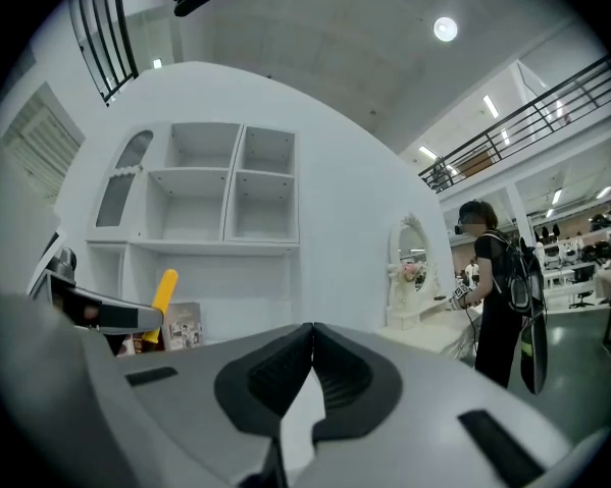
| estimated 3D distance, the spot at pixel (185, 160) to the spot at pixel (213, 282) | 78.4 cm. |
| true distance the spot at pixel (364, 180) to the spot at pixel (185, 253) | 132.3 cm. |
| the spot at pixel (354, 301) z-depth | 90.4 cm. |
